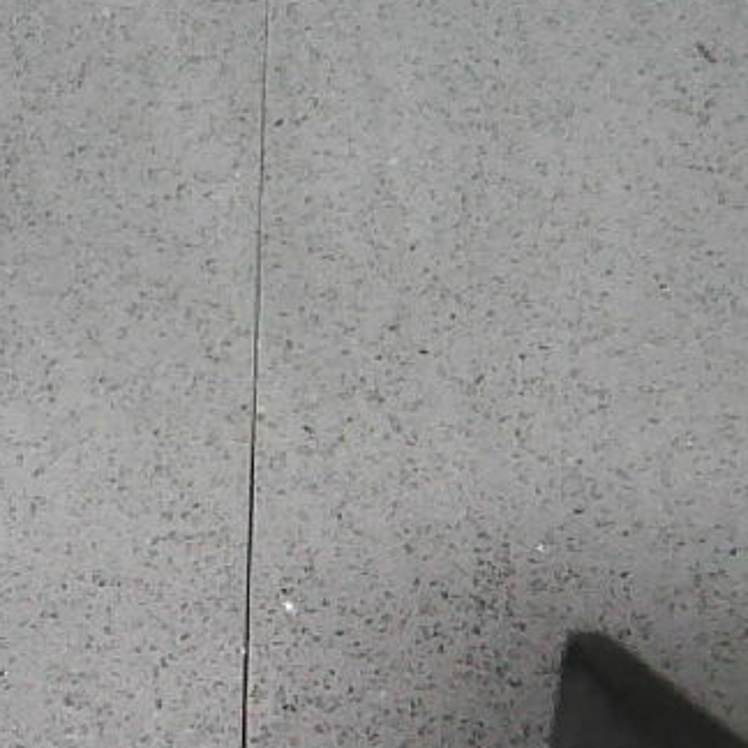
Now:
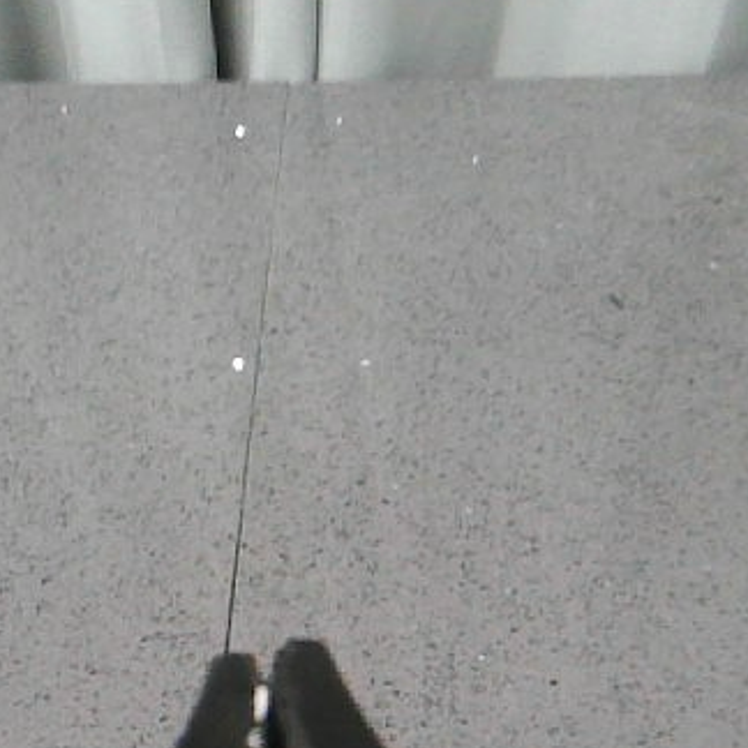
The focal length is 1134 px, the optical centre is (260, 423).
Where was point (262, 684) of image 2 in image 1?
on the gripper
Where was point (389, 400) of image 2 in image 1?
[424, 213]
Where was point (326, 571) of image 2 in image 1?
[358, 446]
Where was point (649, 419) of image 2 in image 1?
[744, 221]
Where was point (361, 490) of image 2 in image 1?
[395, 338]
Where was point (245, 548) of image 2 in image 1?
[263, 421]
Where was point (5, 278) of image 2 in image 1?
out of view
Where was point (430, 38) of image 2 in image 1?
out of view
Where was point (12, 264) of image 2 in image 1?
out of view
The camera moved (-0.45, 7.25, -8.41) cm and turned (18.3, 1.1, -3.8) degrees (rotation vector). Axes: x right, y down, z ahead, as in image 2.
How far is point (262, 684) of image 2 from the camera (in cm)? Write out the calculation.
In image 1: it moves with the camera, so can't triangulate
Estimated depth ≈ 10.5 cm
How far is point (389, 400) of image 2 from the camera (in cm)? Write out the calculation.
In image 1: (424, 213)
Lens distortion: small
Without the rotation = (424, 213) rotated by (-18.3, -1.1, 3.8) degrees = (402, 589)
Parallax in y = 589 − 400 = 189 px
Pixels from centre = 589 − 423 = 166 px
Depth = (focal length × move down − pixels from centre × move ahead) ÷ parallax = (1134 × 7.25 − 166 × (-8.41)) ÷ 189 = (8221.5 − (-1396.06)) ÷ 189 = 9617.56 ÷ 189 = 50.9 cm
